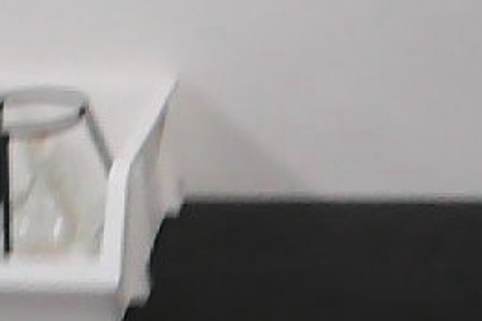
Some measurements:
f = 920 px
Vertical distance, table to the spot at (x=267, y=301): 0.0cm
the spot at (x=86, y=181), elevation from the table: 6.3cm
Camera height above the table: 34.5cm
